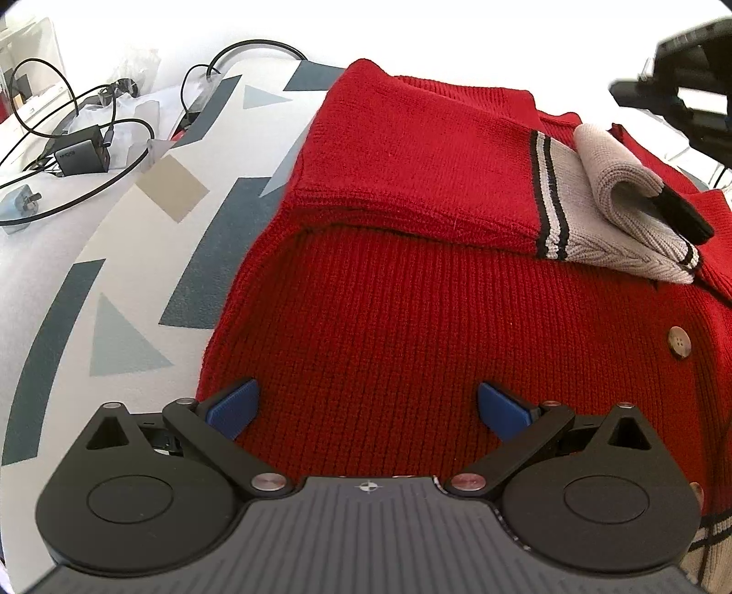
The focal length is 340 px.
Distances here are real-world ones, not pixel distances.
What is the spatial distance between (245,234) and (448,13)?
35.4 centimetres

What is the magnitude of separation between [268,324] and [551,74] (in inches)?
18.09

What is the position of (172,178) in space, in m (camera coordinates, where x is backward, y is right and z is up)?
(-0.225, -0.158, 0.097)

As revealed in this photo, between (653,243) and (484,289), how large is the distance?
0.546ft

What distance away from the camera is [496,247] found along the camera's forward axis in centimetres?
18.7

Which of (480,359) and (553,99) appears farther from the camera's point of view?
(553,99)

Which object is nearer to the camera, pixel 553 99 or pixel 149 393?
pixel 149 393

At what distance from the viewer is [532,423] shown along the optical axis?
8.0 cm

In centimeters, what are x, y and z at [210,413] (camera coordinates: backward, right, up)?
(-9.1, -4.9, -3.5)

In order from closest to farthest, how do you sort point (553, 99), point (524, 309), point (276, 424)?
point (276, 424)
point (524, 309)
point (553, 99)

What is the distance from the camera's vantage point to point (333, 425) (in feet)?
0.43

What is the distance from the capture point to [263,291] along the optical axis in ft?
0.52

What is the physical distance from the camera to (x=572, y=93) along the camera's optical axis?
0.34m

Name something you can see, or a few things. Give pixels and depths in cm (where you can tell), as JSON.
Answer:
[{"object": "tablecloth", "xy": [137, 274], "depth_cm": 17.3}, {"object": "red knit cardigan", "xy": [435, 320], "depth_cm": 16.0}, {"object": "charger", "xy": [83, 151]}]

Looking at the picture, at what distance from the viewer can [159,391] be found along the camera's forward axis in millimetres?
142

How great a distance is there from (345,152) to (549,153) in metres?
0.18

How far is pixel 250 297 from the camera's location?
0.503ft

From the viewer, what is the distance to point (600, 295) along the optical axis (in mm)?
178
